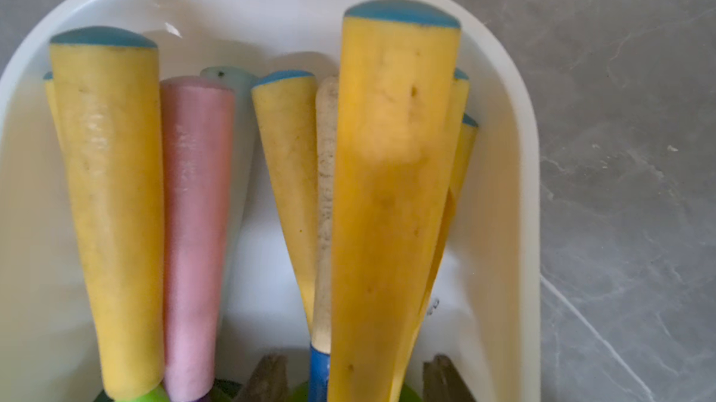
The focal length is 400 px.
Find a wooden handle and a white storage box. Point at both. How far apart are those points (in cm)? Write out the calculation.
Wooden handle: at (107, 69), depth ≈ 10.3 cm
White storage box: at (15, 382), depth ≈ 13.1 cm
Gap across the image ≈ 10.1 cm
Depth gap = 13.1 − 10.3 = 2.8 cm
Straight-line distance = √(gap across the image² + depth gap²) = √(10.1² + 2.8²) = 10.5 cm
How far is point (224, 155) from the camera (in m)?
0.133
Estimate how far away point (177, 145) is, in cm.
12.3
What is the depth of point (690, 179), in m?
0.178
